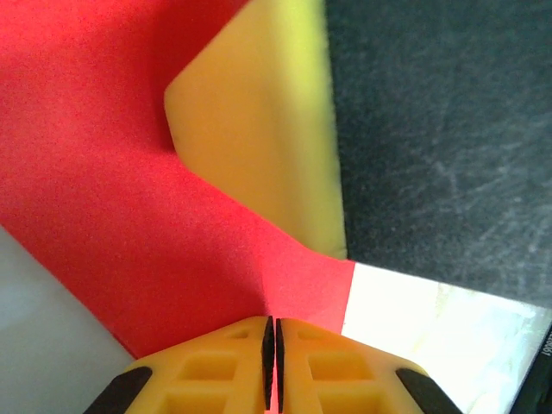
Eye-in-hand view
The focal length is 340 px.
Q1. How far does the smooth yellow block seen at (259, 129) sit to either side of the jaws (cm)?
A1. Left: 0.2 centimetres.

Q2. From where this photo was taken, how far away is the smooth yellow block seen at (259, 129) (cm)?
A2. 4.5 centimetres.

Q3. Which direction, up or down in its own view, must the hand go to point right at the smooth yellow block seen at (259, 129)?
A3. Up.

